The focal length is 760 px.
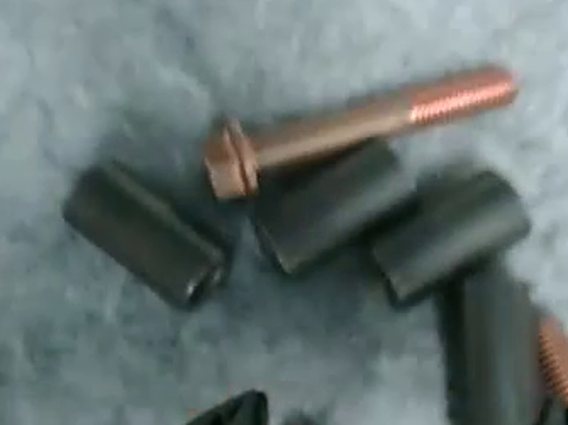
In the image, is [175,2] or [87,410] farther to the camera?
[175,2]

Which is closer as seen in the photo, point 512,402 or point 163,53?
point 512,402

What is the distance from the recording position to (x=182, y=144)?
0.177m

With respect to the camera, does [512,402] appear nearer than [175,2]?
Yes

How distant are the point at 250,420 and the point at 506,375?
0.197 ft

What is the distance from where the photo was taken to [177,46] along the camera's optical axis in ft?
0.602

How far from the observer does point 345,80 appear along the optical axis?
181 millimetres

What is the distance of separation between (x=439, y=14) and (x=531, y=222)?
0.191ft

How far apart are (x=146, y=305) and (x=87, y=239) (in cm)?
2.0

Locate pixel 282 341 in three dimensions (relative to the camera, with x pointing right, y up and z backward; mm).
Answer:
(0, -28, -165)

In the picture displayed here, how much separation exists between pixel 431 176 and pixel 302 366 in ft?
0.172

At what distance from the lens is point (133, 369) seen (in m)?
0.164

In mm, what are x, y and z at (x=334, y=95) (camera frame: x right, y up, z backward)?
(12, 27, -180)

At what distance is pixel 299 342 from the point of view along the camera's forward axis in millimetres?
165

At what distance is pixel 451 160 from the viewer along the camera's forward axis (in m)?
0.176

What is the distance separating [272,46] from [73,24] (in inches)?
1.81

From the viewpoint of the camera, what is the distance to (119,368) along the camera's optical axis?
164 millimetres

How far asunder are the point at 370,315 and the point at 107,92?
0.079m

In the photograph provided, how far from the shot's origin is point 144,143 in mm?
177

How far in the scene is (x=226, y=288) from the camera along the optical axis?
16.8 cm

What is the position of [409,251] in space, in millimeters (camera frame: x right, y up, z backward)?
(26, -8, -157)
